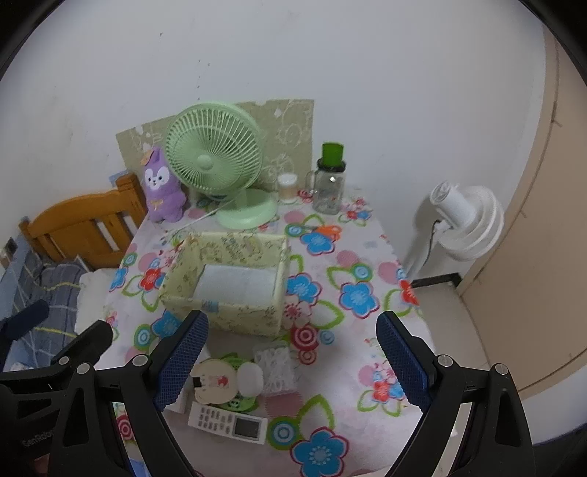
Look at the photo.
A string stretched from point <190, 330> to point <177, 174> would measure 0.456 m.
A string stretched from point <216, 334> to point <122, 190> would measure 0.572 m.
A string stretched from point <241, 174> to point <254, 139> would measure 0.077 m.
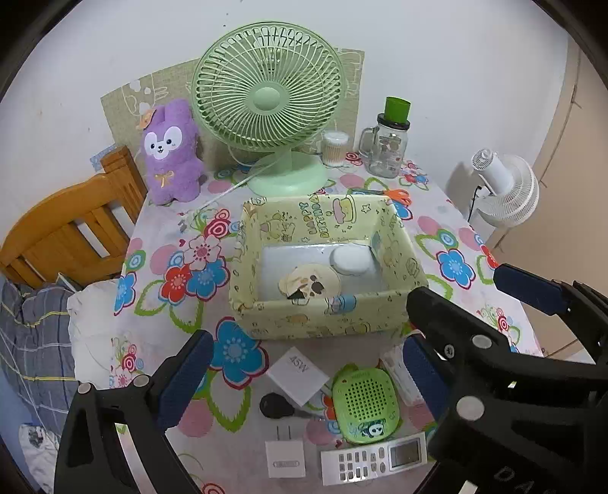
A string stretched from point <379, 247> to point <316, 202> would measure 0.110 m.
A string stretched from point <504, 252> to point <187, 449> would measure 1.606 m.
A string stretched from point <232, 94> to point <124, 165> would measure 0.350 m.
